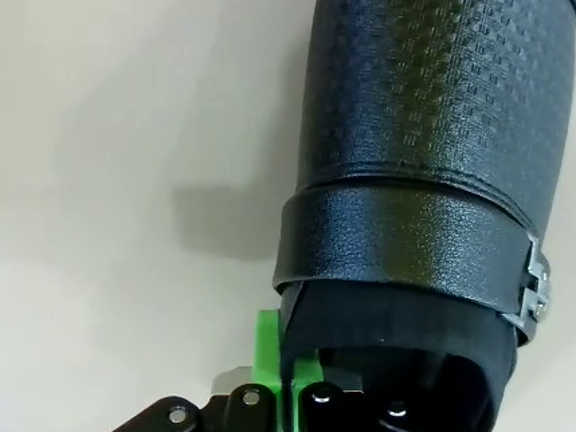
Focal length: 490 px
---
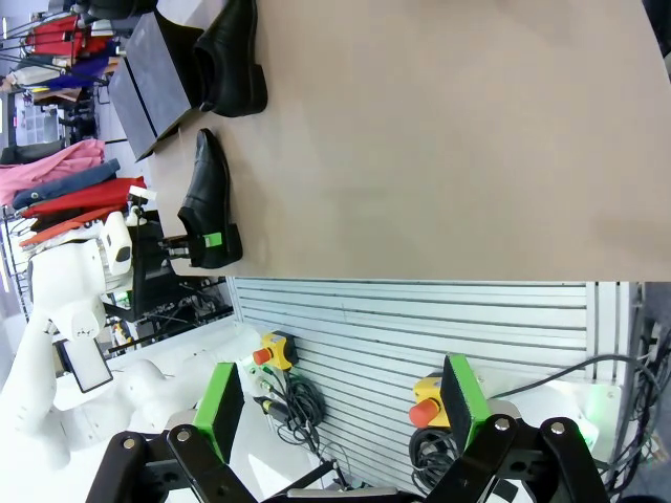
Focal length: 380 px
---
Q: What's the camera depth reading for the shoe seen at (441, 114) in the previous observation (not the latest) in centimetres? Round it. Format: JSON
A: {"estimate_cm": 10}
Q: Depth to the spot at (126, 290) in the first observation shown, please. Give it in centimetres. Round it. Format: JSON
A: {"estimate_cm": 21}
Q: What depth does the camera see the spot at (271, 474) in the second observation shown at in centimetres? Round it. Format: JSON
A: {"estimate_cm": 115}
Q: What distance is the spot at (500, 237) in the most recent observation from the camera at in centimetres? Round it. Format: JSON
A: {"estimate_cm": 35}
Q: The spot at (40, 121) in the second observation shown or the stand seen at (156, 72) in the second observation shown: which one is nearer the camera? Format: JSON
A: {"estimate": "stand seen at (156, 72) in the second observation shown"}
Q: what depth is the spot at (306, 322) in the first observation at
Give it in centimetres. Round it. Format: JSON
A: {"estimate_cm": 11}
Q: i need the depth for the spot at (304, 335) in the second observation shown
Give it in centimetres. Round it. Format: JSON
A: {"estimate_cm": 91}
